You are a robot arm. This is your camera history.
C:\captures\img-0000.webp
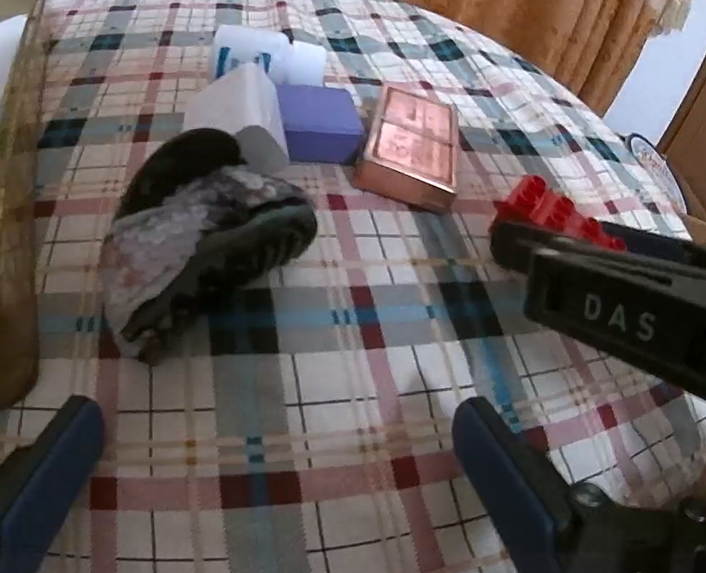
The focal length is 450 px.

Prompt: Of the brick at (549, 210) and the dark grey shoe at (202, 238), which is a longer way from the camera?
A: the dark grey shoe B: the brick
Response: B

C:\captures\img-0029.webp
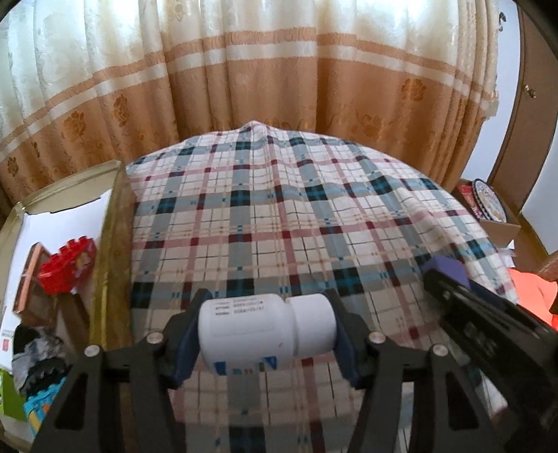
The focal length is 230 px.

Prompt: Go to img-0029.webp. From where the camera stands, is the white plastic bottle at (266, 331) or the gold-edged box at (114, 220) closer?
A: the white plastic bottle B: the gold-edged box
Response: A

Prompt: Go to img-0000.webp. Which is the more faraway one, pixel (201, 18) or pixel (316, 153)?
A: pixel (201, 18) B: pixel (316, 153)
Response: A

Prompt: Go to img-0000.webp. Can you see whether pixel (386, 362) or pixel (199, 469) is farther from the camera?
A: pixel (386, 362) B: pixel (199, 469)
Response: A

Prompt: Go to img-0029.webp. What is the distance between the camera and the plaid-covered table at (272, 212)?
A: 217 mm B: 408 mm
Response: A

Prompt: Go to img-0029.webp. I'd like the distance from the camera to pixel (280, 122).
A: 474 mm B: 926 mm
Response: A

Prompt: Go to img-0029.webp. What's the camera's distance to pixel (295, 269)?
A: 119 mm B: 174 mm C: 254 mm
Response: B

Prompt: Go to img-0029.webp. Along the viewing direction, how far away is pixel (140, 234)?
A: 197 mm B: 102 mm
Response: A

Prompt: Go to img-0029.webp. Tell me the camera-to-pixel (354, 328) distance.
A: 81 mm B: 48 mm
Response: A

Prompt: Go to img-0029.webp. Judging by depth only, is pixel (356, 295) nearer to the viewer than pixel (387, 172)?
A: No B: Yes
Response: B

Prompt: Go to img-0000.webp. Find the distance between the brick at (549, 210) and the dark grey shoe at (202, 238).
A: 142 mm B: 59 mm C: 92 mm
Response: A

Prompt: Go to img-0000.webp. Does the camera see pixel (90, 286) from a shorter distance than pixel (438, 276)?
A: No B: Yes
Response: B

